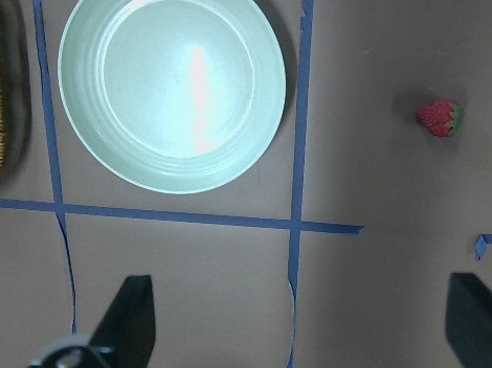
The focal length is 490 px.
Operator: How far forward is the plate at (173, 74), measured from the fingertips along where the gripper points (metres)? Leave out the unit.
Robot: 0.283
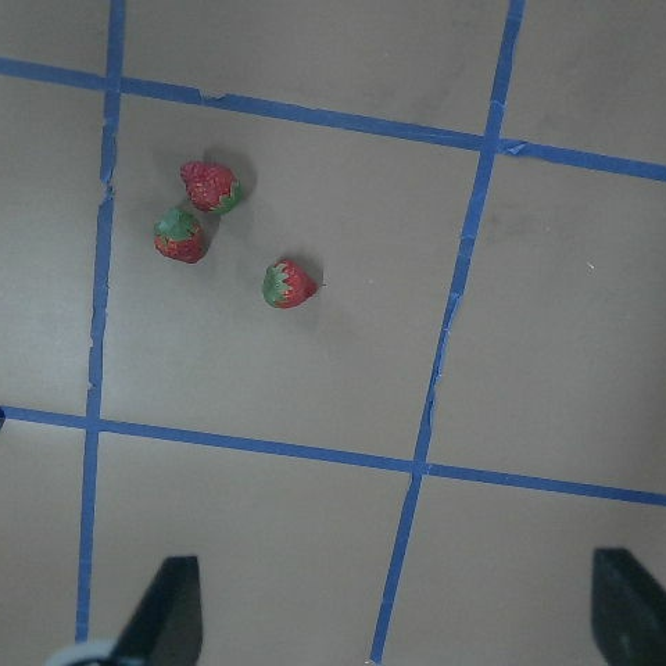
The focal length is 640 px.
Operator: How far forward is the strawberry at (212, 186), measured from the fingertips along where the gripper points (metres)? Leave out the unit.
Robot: 0.247
